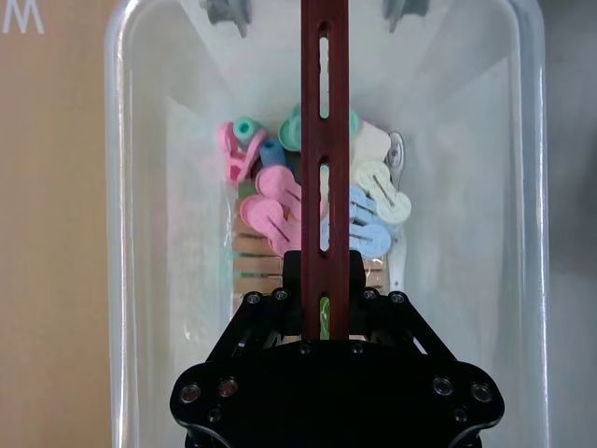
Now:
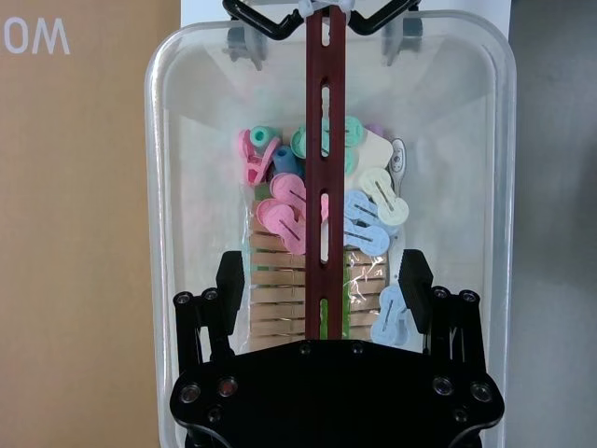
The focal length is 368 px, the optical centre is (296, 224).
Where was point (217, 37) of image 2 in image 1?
out of view
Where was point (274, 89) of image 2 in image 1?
[260, 67]
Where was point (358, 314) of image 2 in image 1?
hidden
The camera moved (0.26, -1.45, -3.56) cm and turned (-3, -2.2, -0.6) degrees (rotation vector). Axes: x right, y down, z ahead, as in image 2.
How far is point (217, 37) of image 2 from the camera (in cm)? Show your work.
Same point in image 1: out of view, so can't triangulate
Depth ~ 19.2 cm
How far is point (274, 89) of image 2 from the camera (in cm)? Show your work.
Same point in image 1: (260, 67)
Lens distortion: small
Without the rotation = (260, 67) rotated by (3, 2.2, 0.6) degrees = (275, 44)
Shift in y = 44 - 89 = -45 px
Pixels from centre = 44 - 224 = -180 px
Depth = (focal length * move down - pixels from centre * move ahead) / shift = (368 * (-1.45) - (-180) * (-3.56)) / (-45) = (-533.6 - 640.8) / (-45) = -1174.4 / (-45) = 26.1 cm
